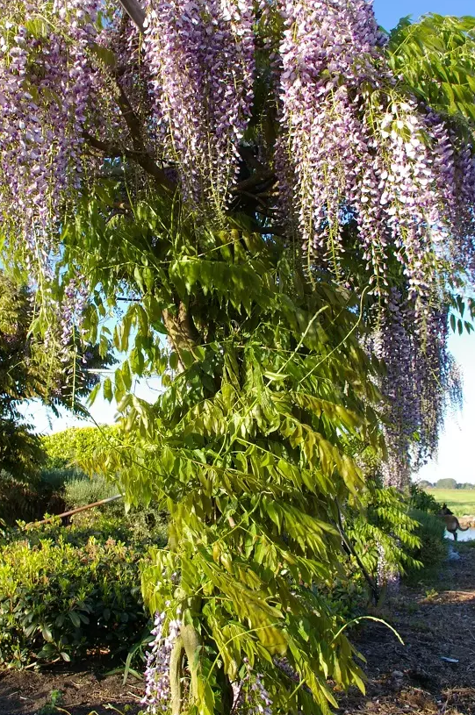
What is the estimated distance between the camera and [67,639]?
160 inches

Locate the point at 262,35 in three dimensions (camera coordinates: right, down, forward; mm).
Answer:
(84, -1100, 2154)

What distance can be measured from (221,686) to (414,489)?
847 cm

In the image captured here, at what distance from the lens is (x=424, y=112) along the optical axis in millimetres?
2061

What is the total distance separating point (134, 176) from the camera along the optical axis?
235cm

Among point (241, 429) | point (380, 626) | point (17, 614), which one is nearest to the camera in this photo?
point (241, 429)

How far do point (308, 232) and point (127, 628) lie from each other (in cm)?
320

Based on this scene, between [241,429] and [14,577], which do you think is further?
[14,577]

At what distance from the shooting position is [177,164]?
2173 millimetres

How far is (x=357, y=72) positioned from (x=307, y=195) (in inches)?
15.7

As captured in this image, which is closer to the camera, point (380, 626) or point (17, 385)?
point (380, 626)

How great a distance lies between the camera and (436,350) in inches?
110

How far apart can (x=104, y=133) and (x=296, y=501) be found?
142cm

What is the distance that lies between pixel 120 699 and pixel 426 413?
233 centimetres

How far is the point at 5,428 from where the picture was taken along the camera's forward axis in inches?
293

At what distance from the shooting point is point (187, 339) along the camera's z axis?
2.35 m

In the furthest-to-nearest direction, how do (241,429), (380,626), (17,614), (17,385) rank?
(17,385), (380,626), (17,614), (241,429)

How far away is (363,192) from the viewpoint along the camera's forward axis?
6.82 ft

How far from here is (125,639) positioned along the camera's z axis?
4237 mm

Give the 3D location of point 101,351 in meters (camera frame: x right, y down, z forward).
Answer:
(-0.46, -0.02, 2.16)

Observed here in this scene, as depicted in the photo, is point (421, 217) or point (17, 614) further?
point (17, 614)

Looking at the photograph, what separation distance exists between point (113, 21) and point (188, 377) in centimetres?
126

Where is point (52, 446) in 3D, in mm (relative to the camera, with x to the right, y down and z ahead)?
(-3296, 1589, 11489)
